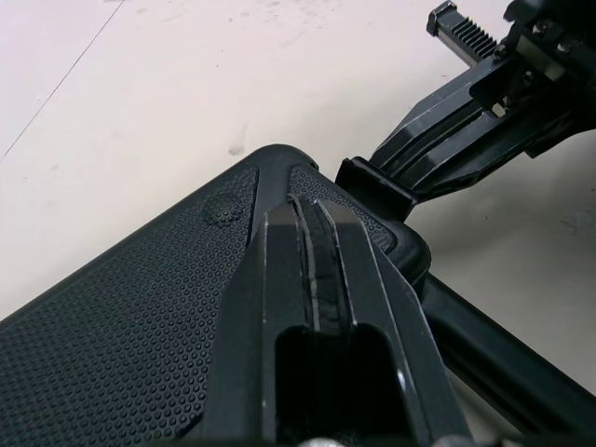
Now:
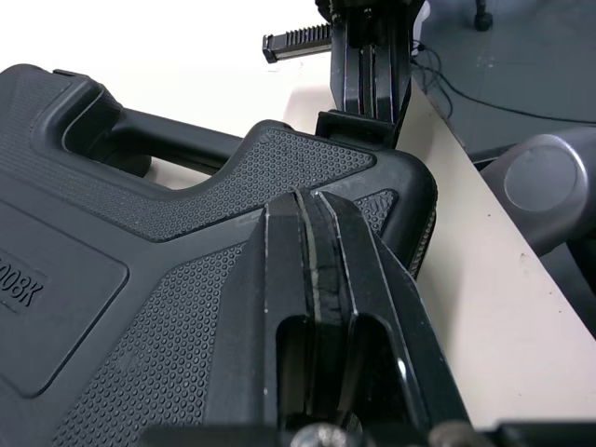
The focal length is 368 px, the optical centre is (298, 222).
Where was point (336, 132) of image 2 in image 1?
moved
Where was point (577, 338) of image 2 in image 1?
out of view
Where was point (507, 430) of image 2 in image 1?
on the gripper
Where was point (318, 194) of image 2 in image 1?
on the gripper
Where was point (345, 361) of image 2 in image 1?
on the gripper
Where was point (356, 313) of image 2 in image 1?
on the gripper
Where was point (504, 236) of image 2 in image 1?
out of view
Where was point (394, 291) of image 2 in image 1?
on the gripper
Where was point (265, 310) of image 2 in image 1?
on the gripper
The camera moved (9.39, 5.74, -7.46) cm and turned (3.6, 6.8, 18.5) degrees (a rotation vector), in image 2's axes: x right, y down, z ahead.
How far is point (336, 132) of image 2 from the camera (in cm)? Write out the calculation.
Match in image 1: it moved, so can't triangulate
Estimated depth ≈ 14.4 cm
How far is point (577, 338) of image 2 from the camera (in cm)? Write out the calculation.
Match in image 1: out of view, so can't triangulate
Estimated depth ≈ 13.3 cm
